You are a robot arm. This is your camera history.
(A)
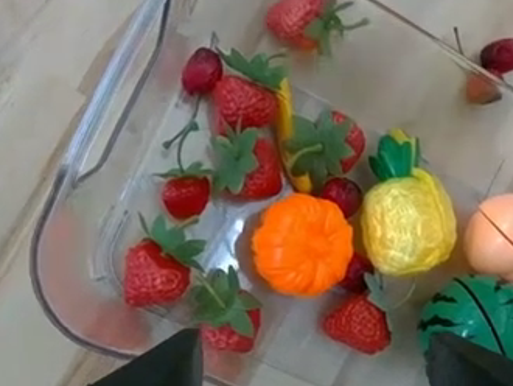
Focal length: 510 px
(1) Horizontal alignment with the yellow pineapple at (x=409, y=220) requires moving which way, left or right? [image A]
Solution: right
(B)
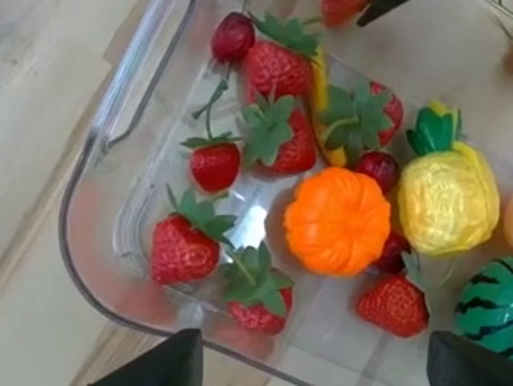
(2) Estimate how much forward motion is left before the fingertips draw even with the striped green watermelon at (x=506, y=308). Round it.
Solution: ~12 centimeters
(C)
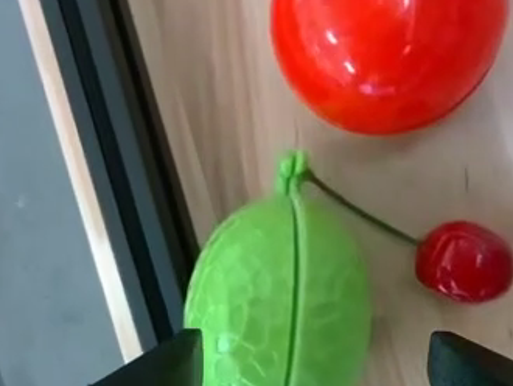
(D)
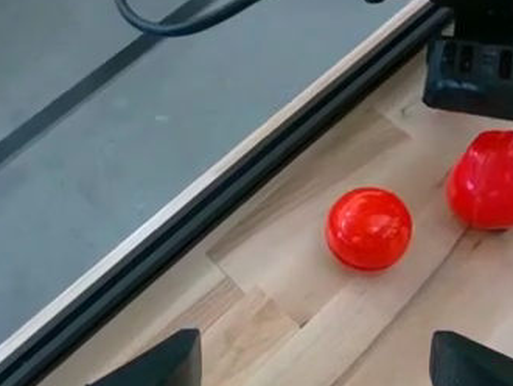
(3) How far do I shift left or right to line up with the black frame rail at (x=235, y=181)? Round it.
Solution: 4 centimeters to the left
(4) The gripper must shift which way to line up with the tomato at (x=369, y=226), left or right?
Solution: right
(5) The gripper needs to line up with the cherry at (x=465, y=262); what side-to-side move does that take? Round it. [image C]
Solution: 4 centimeters to the right
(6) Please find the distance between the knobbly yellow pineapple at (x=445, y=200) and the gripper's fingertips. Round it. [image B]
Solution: ~15 centimeters
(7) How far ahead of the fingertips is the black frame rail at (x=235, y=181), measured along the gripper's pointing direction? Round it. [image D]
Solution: ~27 centimeters
